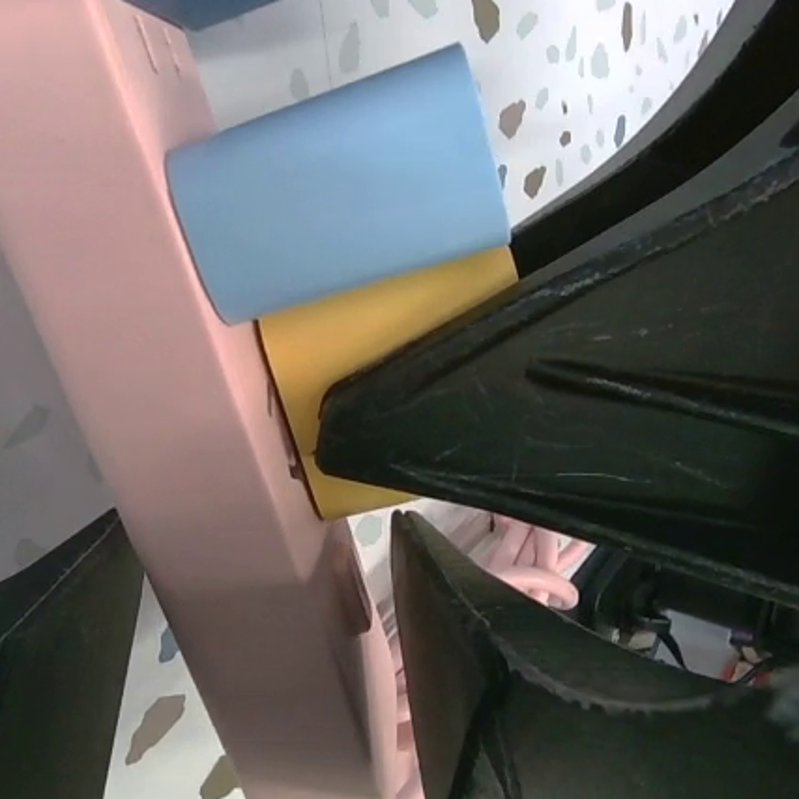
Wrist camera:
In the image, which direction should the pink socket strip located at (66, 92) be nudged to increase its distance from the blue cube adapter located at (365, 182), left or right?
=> left
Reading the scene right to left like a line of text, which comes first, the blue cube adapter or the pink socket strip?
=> the blue cube adapter
